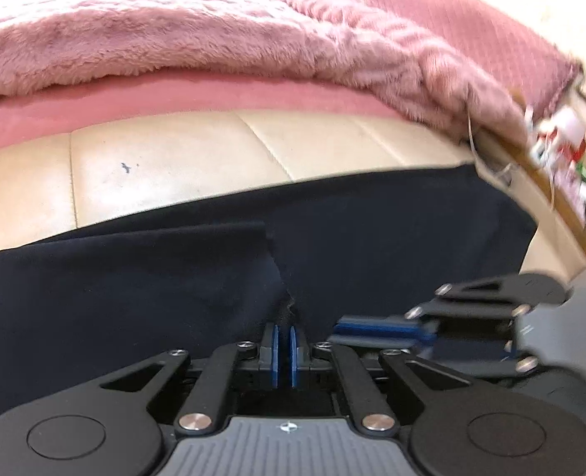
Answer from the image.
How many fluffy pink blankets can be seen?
Just one.
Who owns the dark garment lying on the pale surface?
I can't tell from the photo who owns it.
When you look at this picture and think about how far things are from the camera, which would you say is nearer, the surface at x=189, y=220 or the surface at x=464, y=85?
surface at x=189, y=220
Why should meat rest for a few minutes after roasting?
Resting helps the meat keep more of its juices when it is cut.
Which is nearer in depth, the surface at x=362, y=260 or the fluffy pink blanket seen at x=161, y=41?
surface at x=362, y=260
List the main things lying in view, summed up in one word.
Fabrics
